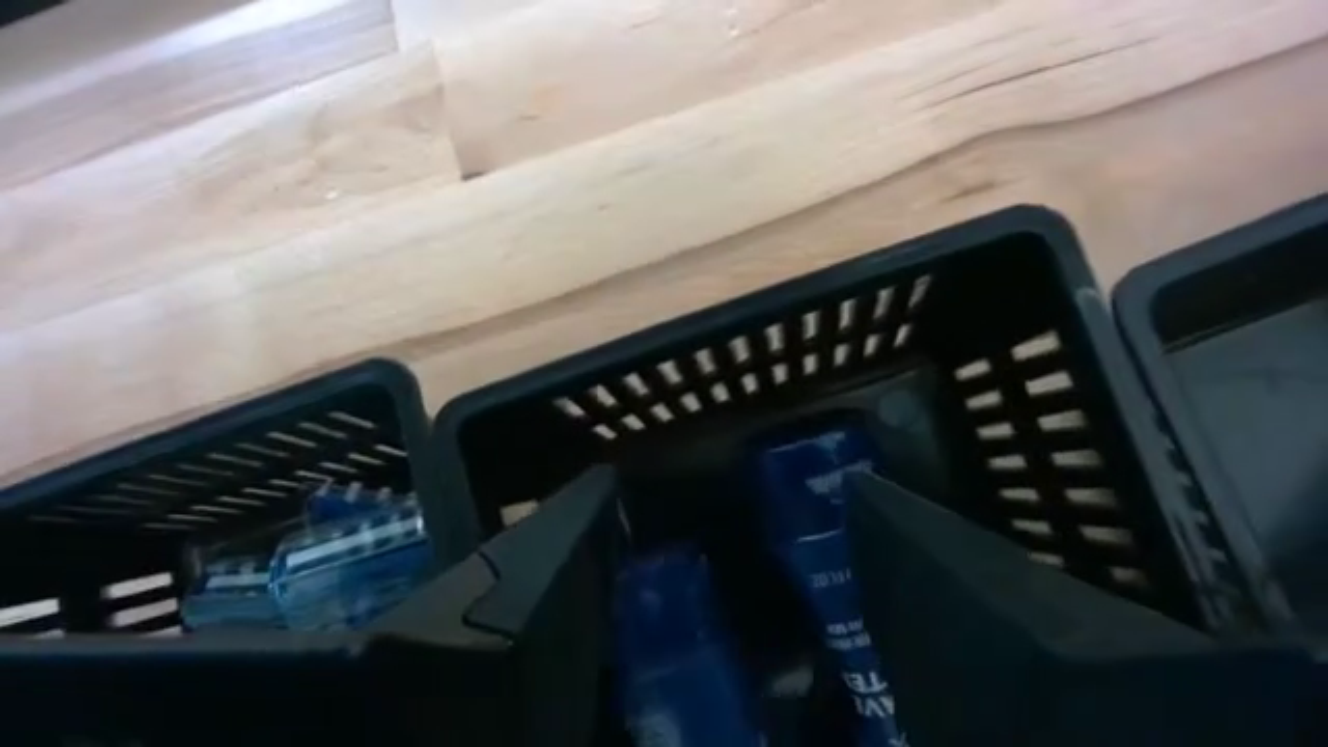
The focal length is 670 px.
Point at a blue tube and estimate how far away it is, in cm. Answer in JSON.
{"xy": [679, 675], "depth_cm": 13.1}
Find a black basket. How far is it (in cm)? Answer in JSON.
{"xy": [1219, 308], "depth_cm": 13.6}
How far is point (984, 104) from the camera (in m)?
0.17
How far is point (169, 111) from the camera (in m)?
0.20
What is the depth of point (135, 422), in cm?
18.8
